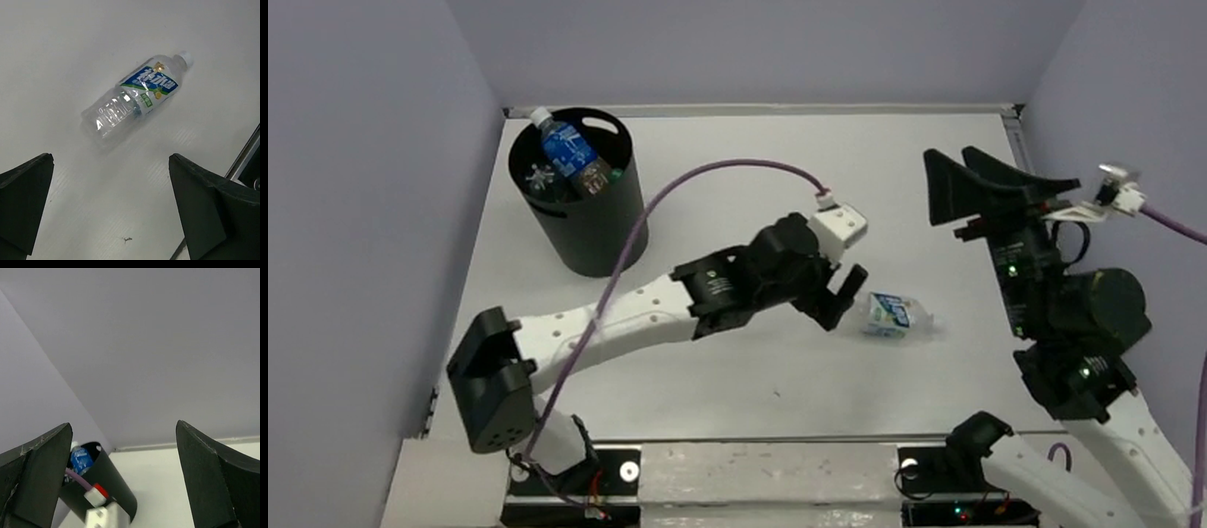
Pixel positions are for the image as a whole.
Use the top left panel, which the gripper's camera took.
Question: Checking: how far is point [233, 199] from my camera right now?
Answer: 69 millimetres

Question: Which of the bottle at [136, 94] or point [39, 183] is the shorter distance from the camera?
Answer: point [39, 183]

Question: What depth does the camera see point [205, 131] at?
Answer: 373 millimetres

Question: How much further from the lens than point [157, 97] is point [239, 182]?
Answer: 60 millimetres

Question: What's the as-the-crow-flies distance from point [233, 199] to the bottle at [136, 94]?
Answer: 238 millimetres

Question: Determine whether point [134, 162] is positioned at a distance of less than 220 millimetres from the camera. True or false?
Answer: false

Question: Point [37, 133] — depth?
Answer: 328 millimetres

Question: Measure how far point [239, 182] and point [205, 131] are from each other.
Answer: 103 millimetres

